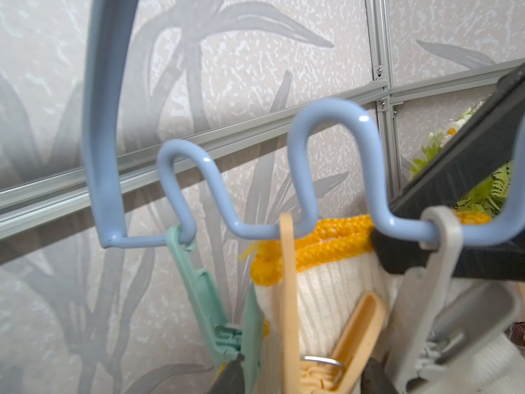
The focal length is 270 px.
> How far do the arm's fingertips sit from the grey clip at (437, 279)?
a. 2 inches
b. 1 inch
a
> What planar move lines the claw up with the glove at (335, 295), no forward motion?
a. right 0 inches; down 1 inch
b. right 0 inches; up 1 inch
b
